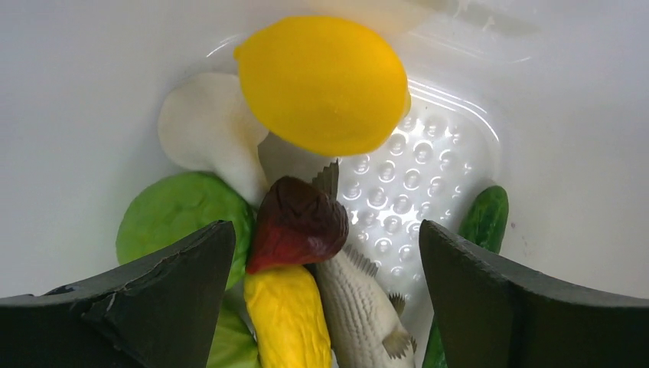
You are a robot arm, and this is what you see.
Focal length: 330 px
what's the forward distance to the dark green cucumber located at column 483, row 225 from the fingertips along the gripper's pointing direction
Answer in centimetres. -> approximately 3.6 cm
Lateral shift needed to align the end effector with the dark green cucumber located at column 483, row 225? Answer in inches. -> right by 4.0 in
